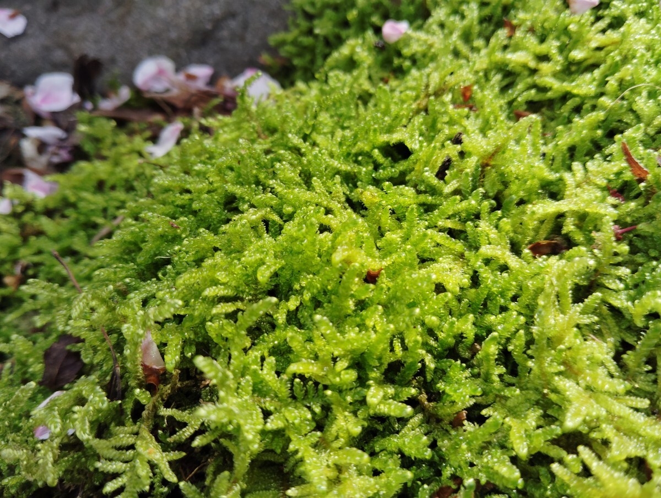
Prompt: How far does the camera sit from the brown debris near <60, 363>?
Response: 3.9 inches.

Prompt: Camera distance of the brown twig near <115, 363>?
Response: 3.5 inches.

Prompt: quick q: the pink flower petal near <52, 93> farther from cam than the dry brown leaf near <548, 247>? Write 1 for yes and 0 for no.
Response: 1

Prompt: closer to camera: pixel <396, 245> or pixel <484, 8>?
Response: Pixel <396, 245>.

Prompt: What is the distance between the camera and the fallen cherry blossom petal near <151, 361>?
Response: 3.4 inches.

